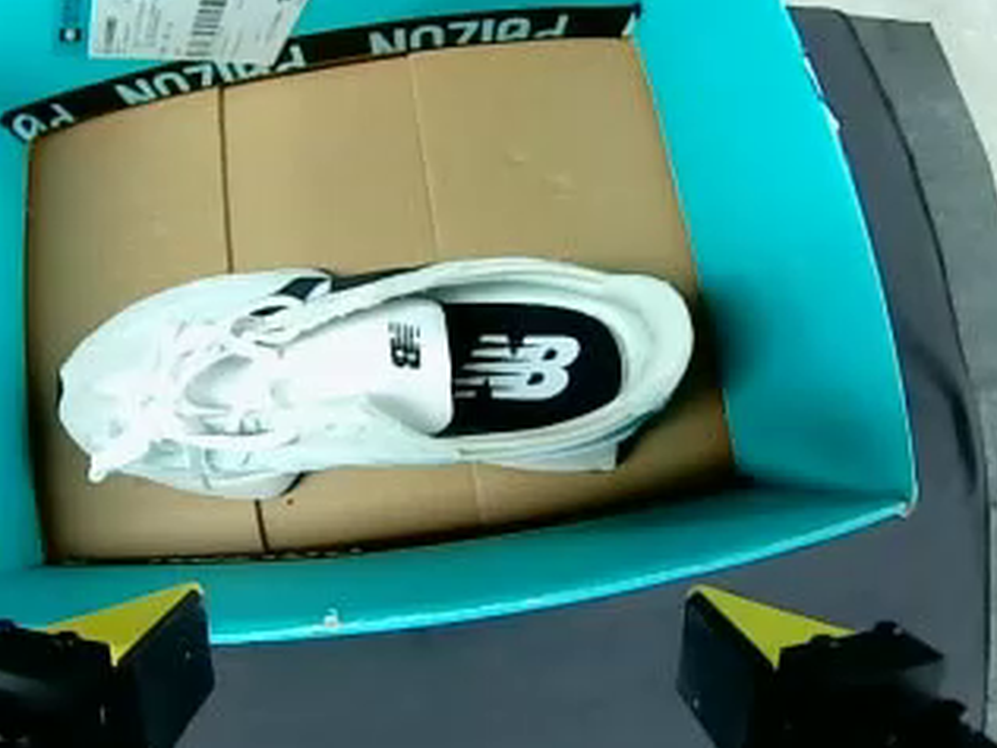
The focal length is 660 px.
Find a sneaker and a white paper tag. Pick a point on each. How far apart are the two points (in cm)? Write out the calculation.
Sneaker: pixel (228, 383), depth ~ 25.5 cm
White paper tag: pixel (153, 14), depth ~ 27.8 cm
Gap across the image ~ 19.3 cm
Depth gap = 27.8 - 25.5 = 2.3 cm
Total distance = sqrt(gap across the image**2 + depth gap**2) = sqrt(19.3**2 + 2.3**2) = 19.4 cm
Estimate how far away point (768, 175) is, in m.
0.25
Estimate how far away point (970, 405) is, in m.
0.34
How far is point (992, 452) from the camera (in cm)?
34.0
